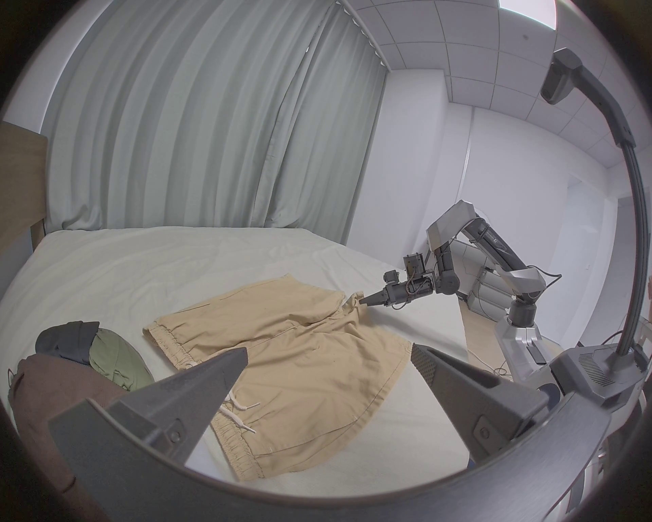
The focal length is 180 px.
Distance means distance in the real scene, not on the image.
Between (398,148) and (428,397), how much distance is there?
2421 millimetres

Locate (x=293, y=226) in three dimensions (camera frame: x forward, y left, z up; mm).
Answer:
(1657, 313, 335)

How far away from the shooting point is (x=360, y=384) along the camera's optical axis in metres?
0.272

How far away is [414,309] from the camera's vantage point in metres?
0.628

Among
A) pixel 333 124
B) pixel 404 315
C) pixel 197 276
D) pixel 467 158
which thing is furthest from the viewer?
pixel 467 158

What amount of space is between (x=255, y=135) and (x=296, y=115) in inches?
15.26

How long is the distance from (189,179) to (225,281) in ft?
2.655

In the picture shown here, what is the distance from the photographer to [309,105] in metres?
1.151

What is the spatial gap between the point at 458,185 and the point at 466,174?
218 millimetres

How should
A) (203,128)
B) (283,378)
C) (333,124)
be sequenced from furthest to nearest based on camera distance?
(333,124) > (203,128) > (283,378)

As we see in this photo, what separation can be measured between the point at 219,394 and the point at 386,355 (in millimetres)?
368

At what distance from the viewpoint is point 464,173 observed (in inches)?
76.19

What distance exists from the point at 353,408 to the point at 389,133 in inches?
102.11

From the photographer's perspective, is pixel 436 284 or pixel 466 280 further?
pixel 466 280

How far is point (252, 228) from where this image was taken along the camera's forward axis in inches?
49.83

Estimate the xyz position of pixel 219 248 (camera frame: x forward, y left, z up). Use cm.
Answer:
(72.0, 47.8, 5.8)

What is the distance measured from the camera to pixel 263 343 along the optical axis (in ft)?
0.967

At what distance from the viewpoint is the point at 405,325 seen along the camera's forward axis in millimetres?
515

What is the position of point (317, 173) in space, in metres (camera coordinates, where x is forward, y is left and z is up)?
(1.577, 0.081, 0.845)

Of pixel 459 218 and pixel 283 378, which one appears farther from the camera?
pixel 459 218

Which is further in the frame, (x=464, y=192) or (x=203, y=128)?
(x=464, y=192)

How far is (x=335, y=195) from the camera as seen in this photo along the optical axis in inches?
75.84

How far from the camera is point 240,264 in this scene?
62.8cm
